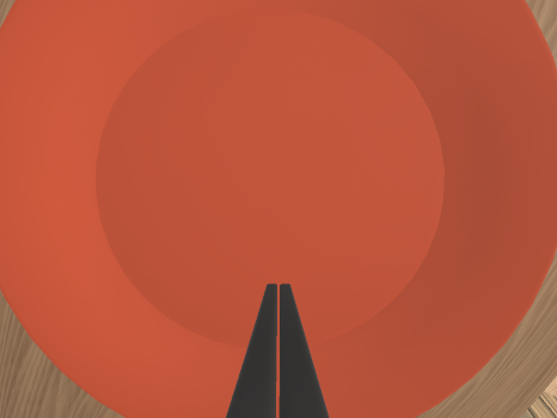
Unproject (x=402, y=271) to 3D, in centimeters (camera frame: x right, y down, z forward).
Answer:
(5.2, 2.7, 15.6)

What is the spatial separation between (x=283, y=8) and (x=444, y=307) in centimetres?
13.9

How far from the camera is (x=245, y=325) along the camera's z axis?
0.529 ft

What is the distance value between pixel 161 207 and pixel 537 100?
0.153 m

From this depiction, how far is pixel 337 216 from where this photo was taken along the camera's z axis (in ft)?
0.486

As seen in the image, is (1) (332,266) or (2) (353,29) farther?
(1) (332,266)

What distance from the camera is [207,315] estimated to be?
160 millimetres

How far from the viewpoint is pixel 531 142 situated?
0.127 metres

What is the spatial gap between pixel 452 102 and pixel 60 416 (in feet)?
0.882

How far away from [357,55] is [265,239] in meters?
0.079

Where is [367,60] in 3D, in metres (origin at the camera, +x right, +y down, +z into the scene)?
(0.033, -0.055, 0.131)

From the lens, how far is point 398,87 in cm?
13.4

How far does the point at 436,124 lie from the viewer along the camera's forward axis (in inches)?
5.44

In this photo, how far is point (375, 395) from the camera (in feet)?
0.524

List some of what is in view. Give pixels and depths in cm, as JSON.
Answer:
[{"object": "plate", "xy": [269, 154], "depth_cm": 14.1}]

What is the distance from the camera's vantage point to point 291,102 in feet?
0.444
